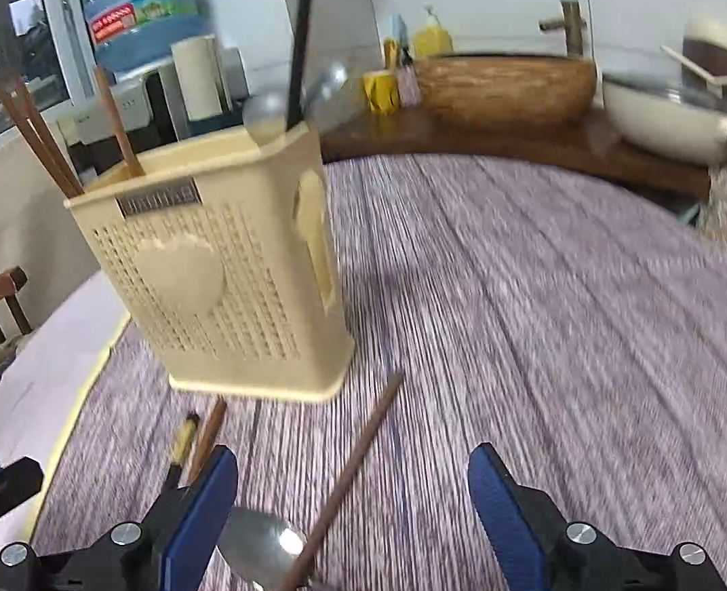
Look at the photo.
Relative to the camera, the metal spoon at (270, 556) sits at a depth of 16.7 cm.
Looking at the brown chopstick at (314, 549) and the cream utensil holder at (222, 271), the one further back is the cream utensil holder.
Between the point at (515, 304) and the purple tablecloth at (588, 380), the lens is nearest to the purple tablecloth at (588, 380).
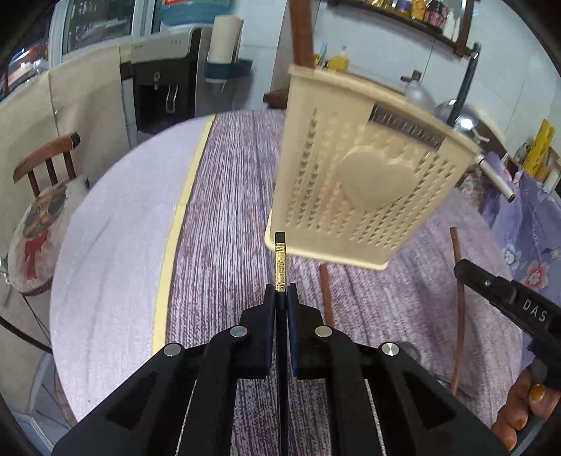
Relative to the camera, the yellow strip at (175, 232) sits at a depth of 19.5 cm.
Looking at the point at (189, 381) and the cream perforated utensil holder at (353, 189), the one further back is the cream perforated utensil holder at (353, 189).
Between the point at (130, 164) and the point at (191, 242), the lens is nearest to the point at (191, 242).
